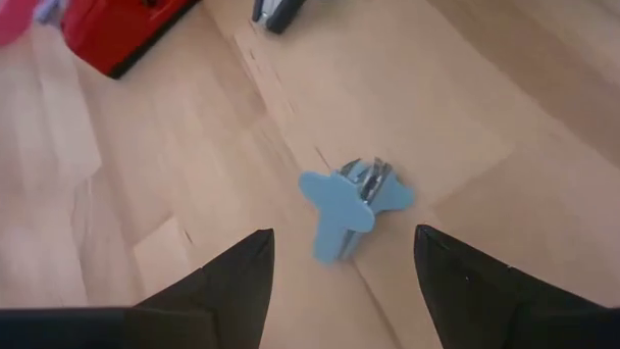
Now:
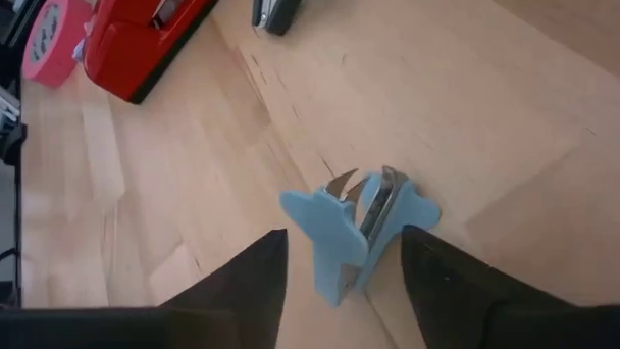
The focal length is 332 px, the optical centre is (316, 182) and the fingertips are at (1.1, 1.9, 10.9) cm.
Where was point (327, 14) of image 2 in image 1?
[323, 21]
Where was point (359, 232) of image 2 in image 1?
[368, 207]
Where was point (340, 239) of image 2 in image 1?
[350, 212]
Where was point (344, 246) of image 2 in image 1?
[352, 217]
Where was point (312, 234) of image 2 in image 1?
[322, 207]
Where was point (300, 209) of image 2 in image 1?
[315, 187]
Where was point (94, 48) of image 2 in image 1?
[79, 17]
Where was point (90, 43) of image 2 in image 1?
[74, 11]
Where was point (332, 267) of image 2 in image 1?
[337, 233]
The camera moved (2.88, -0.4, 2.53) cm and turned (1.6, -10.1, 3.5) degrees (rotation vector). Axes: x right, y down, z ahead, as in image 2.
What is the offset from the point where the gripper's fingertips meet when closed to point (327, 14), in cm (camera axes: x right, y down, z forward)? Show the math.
In image 1: (323, 21)
Lens distortion: small
Without the rotation = (323, 21) rotated by (-1.6, 10.1, -3.5) degrees = (372, 28)
Disparity in x = 372 - 327 = 45 px
Pixels from centre = 372 - 316 = 56 px
Depth = (focal length * move right - pixels from centre * move ahead) / disparity = (332 * 2.88 - 56 * 2.53) / 45 = (956.16 - 141.68) / 45 = 814.48 / 45 = 18.1 cm
Right of the camera = (x - centre x) * depth / focal length = (327 - 316) * 18.1 / 332 = 0.6 cm
Down from the camera = (y - centre y) * depth / focal length = (14 - 182) * 18.1 / 332 = -9.2 cm
Offset = (right, down, depth) - fingertips = (0.6, -9.2, 18.1) - (1.1, 1.9, 10.9) = (-0.5, -11.1, 7.2) cm
Between the fingers? no
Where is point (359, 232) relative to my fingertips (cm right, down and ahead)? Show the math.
In image 1: (368, 207)
Lens distortion: small
Without the rotation = (368, 207) rotated by (-1.6, 10.1, -3.5) degrees = (432, 212)
Disparity in x = 432 - 359 = 73 px
Pixels from centre = 432 - 316 = 116 px
Depth = (focal length * move right - pixels from centre * move ahead) / disparity = (332 * 2.88 - 116 * 2.53) / 73 = (956.16 - 293.48) / 73 = 662.68 / 73 = 9.1 cm
Right of the camera = (x - centre x) * depth / focal length = (359 - 316) * 9.1 / 332 = 1.2 cm
Down from the camera = (y - centre y) * depth / focal length = (232 - 182) * 9.1 / 332 = 1.4 cm
Offset = (right, down, depth) - fingertips = (1.2, 1.4, 9.1) - (1.1, 1.9, 10.9) = (0.1, -0.5, -1.8) cm
Between the fingers? maybe
